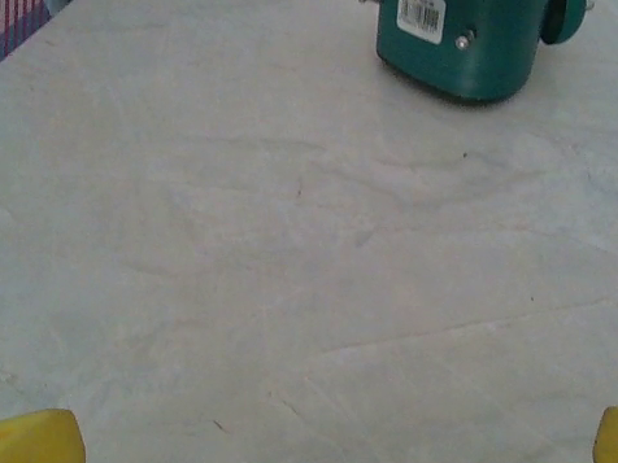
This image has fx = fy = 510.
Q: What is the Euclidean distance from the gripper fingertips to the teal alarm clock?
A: Roughly 201 millimetres.
